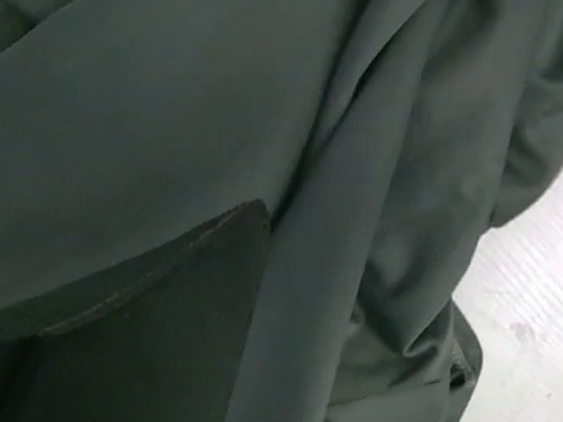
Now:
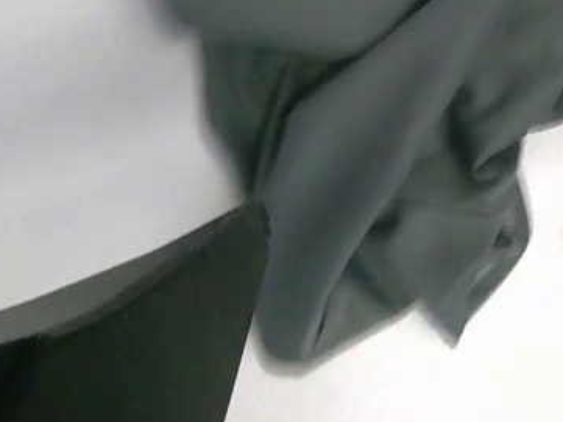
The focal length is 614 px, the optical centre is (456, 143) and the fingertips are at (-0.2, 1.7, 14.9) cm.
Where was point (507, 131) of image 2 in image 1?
[434, 298]
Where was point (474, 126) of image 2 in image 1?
[394, 304]
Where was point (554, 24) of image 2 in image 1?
[457, 166]
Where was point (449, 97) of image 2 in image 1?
[357, 284]
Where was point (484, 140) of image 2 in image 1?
[409, 317]
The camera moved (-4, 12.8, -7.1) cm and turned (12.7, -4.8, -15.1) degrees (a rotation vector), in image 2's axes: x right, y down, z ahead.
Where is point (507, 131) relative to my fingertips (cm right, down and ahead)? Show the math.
Same point in image 1: (434, 298)
Lens distortion: small
Corrected for the turn = (434, 298) rotated by (-12.7, 4.8, 15.1) degrees = (424, 446)
Disparity in y = 446 − 131 = 315 px
Pixels from centre = 446 − 143 = 303 px
Depth = (focal length × move down − pixels from centre × move ahead) ÷ disparity = (614 × 12.8 − 303 × (-7.1)) ÷ 315 = (7859.2 − (-2151.3)) ÷ 315 = 10010.5 ÷ 315 = 31.8 cm
Right of the camera = (x − centre x) × depth ÷ focal length = (507 − 456) × 31.8 ÷ 614 = 2.6 cm
Down from the camera = (y − centre y) × depth ÷ focal length = (131 − 143) × 31.8 ÷ 614 = -0.6 cm
From the fingertips = (right, down, depth) − fingertips = (2.6, -0.6, 31.8) − (-0.2, 1.7, 14.9) = (2.8, -2.3, 16.9) cm
Between the fingers? no
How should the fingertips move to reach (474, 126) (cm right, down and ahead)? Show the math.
Same point in image 1: (394, 304)
Lens distortion: small
Corrected for the turn = (394, 304) rotated by (-12.7, 4.8, 15.1) degrees = (381, 440)
Disparity in y = 440 − 126 = 314 px
Pixels from centre = 440 − 143 = 297 px
Depth = (focal length × move down − pixels from centre × move ahead) ÷ disparity = (614 × 12.8 − 297 × (-7.1)) ÷ 314 = (7859.2 − (-2108.7)) ÷ 314 = 9967.9 ÷ 314 = 31.7 cm
Right of the camera = (x − centre x) × depth ÷ focal length = (474 − 456) × 31.7 ÷ 614 = 0.9 cm
Down from the camera = (y − centre y) × depth ÷ focal length = (126 − 143) × 31.7 ÷ 614 = -0.9 cm
From the fingertips = (right, down, depth) − fingertips = (0.9, -0.9, 31.7) − (-0.2, 1.7, 14.9) = (1.1, -2.6, 16.8) cm
Between the fingers? no
